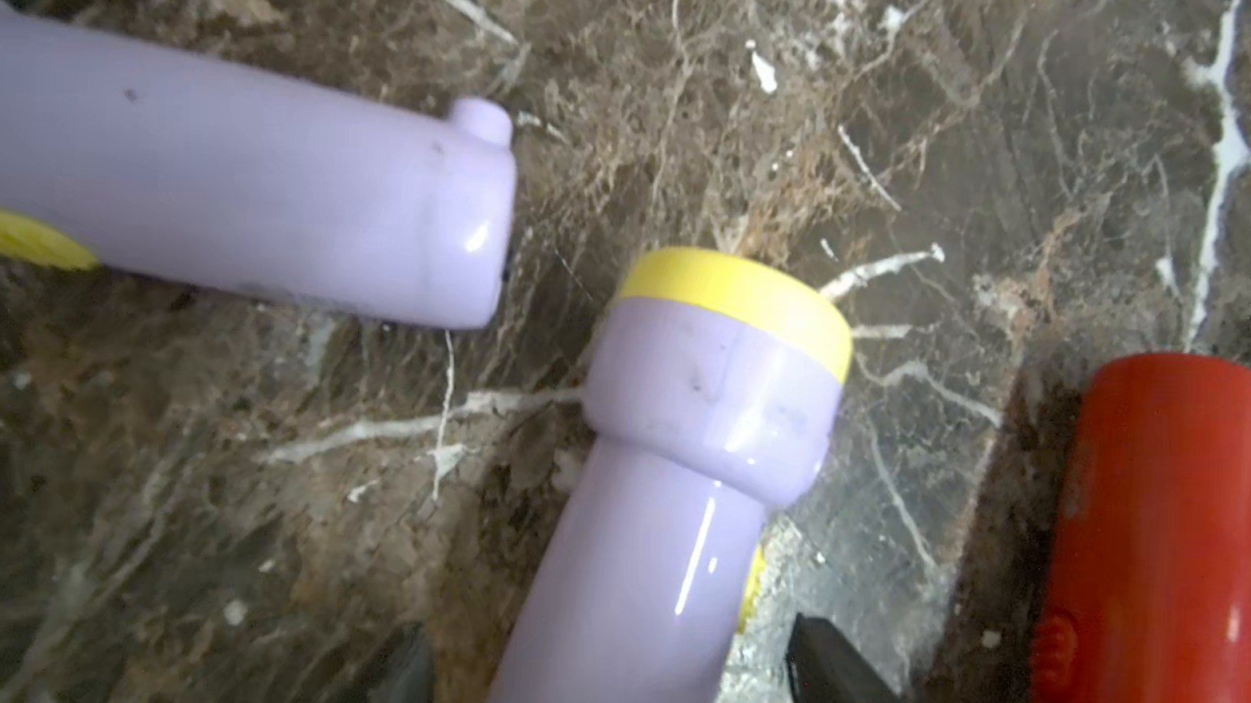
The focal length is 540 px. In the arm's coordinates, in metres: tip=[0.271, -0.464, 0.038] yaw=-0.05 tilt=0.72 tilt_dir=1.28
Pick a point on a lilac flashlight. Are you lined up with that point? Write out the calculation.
Lilac flashlight: at (680, 489)
Where the gripper would land if it went straight down: (611, 650)
Offset right in the picture ~ 0.008 m
Offset up in the picture ~ 0.026 m
Picture right, in the arm's axes = (cos(yaw), sin(yaw)) = (cos(-0.05), sin(-0.05)) = (0.999, -0.050)
Picture up, in the arm's axes = (-sin(yaw), cos(yaw)) = (0.050, 0.999)
Move = offset right * picture right + offset up * picture up = 0.008 * (0.999, -0.050) + 0.026 * (0.050, 0.999) = (0.009, 0.026) m
Goal = tip + move = (0.271, -0.464) + (0.009, 0.026) = (0.280, -0.438) m
Length of the move = sqrt(0.009**2 + 0.026**2) = 0.028 m
Lined up (within 0.02 m)? 0.028 >= 0.02, so no
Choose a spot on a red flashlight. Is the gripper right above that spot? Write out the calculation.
Red flashlight: at (1162, 573)
Where the gripper would land if it went straight down: (611, 650)
Offset right in the picture ~ 0.116 m
Offset up in the picture ~ 0.010 m
Picture right, in the arm's axes = (cos(yaw), sin(yaw)) = (cos(-0.05), sin(-0.05)) = (0.999, -0.050)
Picture up, in the arm's axes = (-sin(yaw), cos(yaw)) = (0.050, 0.999)
Move = offset right * picture right + offset up * picture up = 0.116 * (0.999, -0.050) + 0.010 * (0.050, 0.999) = (0.116, 0.004) m
Goal = tip + move = (0.271, -0.464) + (0.116, 0.004) = (0.387, -0.460) m
Length of the move = sqrt(0.116**2 + 0.004**2) = 0.116 m
Lined up (within 0.02 m)? 0.116 >= 0.02, so no
